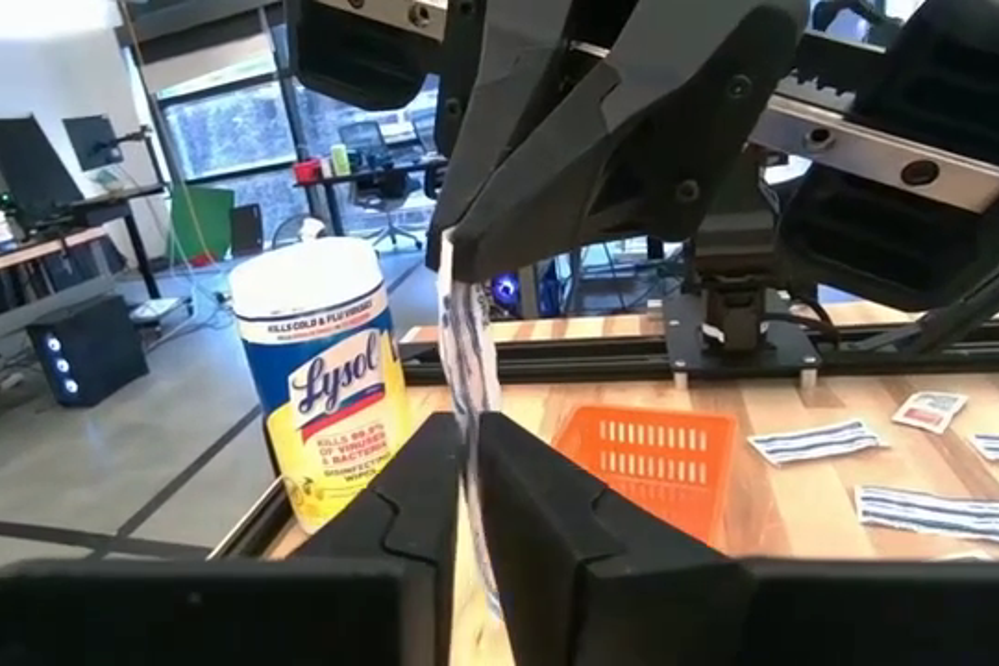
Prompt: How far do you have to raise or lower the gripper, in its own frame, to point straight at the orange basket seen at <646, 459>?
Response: 18.2 cm down

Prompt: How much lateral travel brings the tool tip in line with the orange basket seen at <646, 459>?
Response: 16.2 cm right

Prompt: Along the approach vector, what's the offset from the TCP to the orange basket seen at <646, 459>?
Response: 29.3 cm

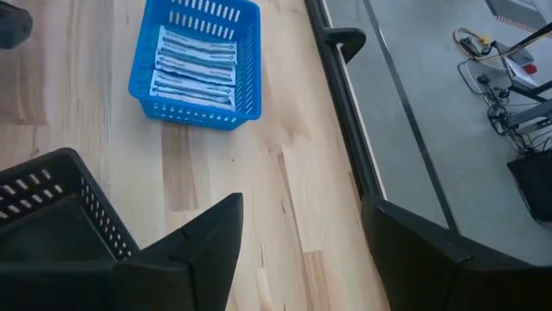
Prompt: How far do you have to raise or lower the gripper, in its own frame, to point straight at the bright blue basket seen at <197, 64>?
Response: 4.2 cm up

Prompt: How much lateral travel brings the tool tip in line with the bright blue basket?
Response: 10.3 cm left

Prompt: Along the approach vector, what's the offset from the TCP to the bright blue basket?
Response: 24.1 cm

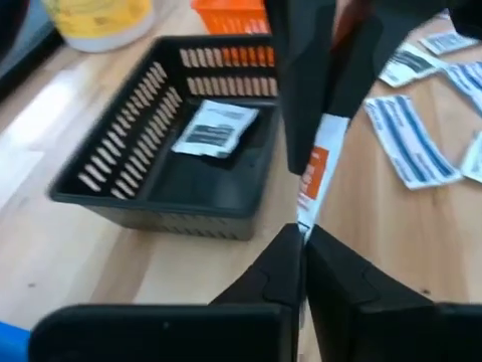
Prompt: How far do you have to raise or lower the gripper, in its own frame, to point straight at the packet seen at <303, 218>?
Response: 0.9 cm up

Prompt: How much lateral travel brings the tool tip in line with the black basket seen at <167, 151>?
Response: 9.3 cm left

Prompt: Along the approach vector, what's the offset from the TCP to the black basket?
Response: 14.8 cm

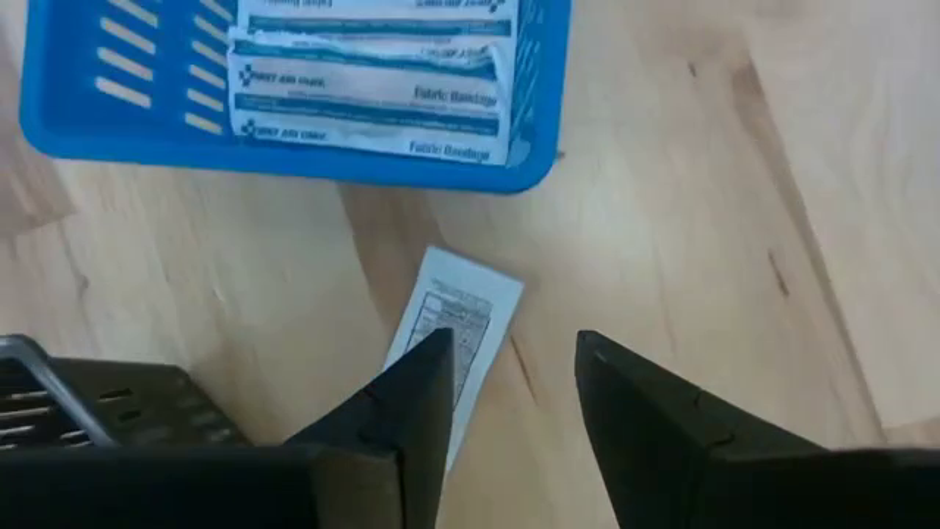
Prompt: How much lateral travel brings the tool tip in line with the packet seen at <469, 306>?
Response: 1.1 cm left

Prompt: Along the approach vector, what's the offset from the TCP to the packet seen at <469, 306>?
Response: 4.0 cm

